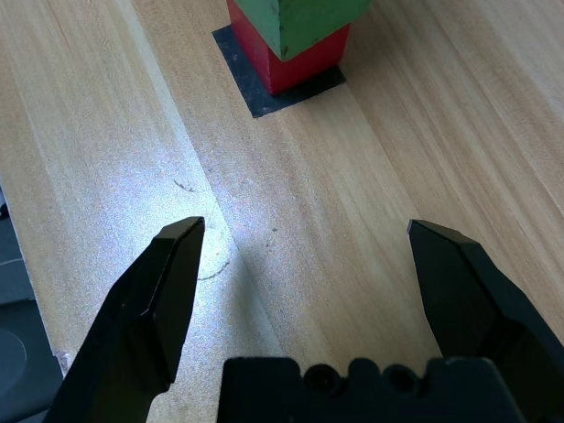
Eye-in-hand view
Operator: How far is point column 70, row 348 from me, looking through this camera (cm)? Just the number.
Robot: 14.8
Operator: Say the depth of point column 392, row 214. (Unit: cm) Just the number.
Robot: 16.3
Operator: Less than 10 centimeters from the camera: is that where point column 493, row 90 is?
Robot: no
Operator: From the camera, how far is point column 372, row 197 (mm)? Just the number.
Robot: 165
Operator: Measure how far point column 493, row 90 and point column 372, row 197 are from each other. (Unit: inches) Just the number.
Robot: 3.2
